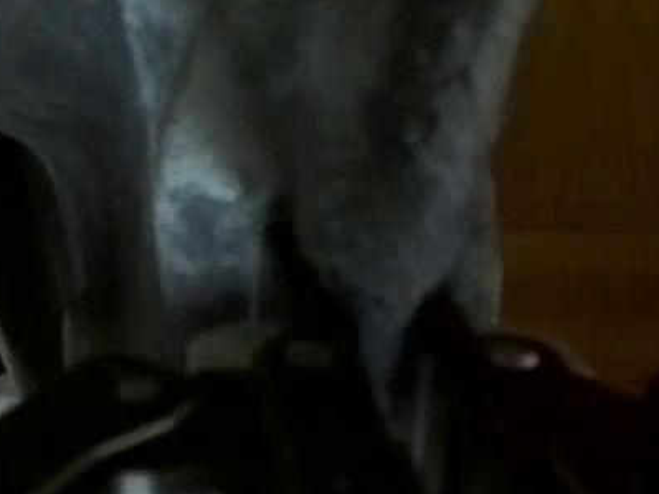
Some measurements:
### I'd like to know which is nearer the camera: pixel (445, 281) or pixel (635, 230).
Pixel (445, 281)

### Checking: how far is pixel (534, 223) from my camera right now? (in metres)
Approximately 1.5 m

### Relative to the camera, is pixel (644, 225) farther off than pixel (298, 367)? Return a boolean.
True

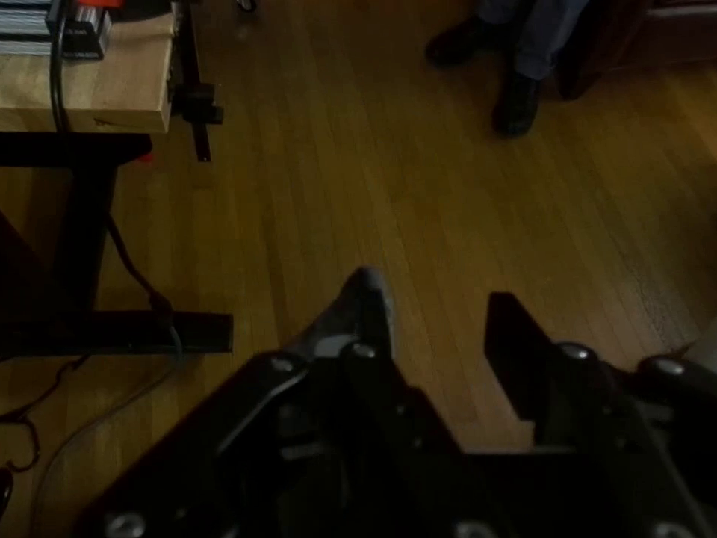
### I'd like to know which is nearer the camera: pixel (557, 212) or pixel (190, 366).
Pixel (190, 366)

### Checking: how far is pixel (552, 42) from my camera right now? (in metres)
Approximately 1.5 m

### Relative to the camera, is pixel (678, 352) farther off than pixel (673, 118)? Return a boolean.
False

